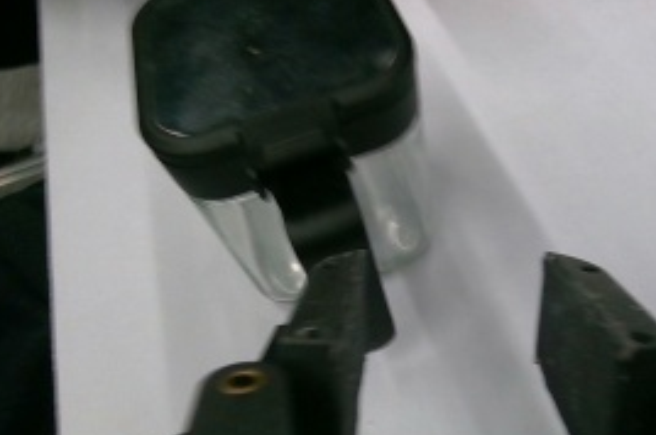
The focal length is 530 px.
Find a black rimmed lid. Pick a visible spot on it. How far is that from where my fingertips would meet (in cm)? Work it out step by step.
Where the fingertips would meet: at (442, 285), depth ≈ 11.2 cm
Black rimmed lid: at (277, 72), depth ≈ 13.4 cm
Forward = object depth − fingertip depth = 13.4 − 11.2 = 2.2 cm
Right of the fingertips ≈ -4.0 cm
Down from the fingertips ≈ -5.3 cm
Distance = √(forward² + right² + down²) = √(2.2² + (-4.0)² + (-5.3)²) = 7.0 cm
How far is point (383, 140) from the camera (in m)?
0.137
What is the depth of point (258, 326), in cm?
19.9
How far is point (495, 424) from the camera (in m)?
0.171
